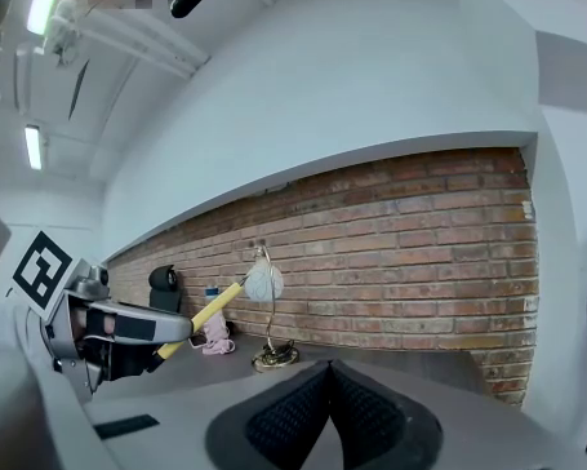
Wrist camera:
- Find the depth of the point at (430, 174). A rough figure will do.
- ~55 cm
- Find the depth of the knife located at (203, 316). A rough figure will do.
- ~20 cm
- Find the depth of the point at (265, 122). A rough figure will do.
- ~79 cm
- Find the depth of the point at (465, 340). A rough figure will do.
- ~41 cm
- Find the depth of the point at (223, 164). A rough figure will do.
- ~90 cm
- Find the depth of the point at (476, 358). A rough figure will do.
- ~37 cm
